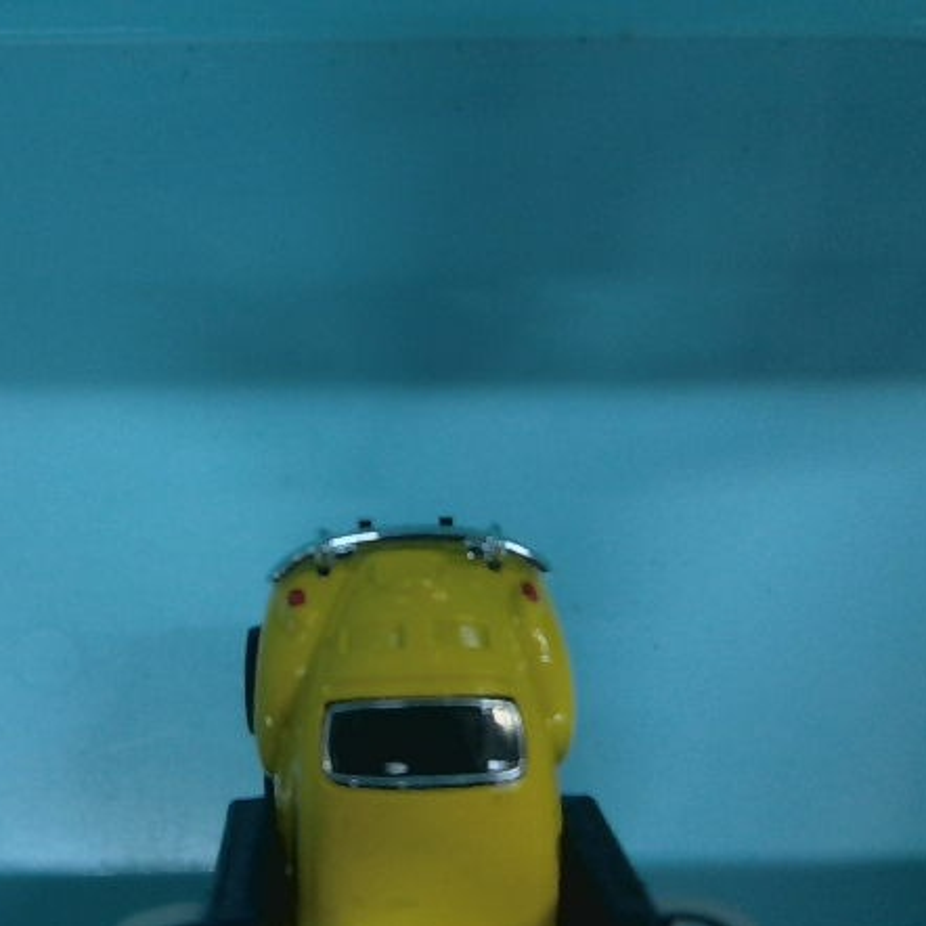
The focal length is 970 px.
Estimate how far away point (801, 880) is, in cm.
20.0
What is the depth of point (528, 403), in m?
0.177
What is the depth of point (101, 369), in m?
0.175
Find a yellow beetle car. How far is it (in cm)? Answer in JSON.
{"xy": [407, 658], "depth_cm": 12.8}
